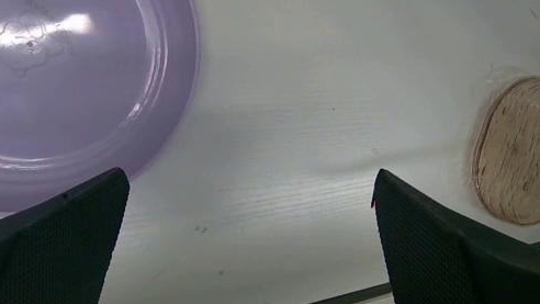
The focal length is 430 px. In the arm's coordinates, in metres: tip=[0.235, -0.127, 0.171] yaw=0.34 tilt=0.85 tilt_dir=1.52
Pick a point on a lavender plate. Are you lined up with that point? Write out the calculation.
Lavender plate: pixel (24, 35)
Going straight down, the gripper lands at: (170, 128)
Gap right in the image ≈ -0.082 m
Gap up in the image ≈ 0.058 m
Image right, in the arm's axes = (cos(yaw), sin(yaw)) = (cos(0.34), sin(0.34)) = (0.943, 0.333)
Image up, in the arm's axes = (-sin(yaw), cos(yaw)) = (-0.333, 0.943)
Move = gap right × image right + gap up × image up = -0.082 × (0.943, 0.333) + 0.058 × (-0.333, 0.943) = (-0.097, 0.027) m
Target = tip + move = (0.235, -0.127) + (-0.097, 0.027) = (0.138, -0.100) m
Length of the move = √((-0.097)² + 0.027²) = 0.101 m
Lined up (within 0.02 m)? 0.101 ≥ 0.02, so no
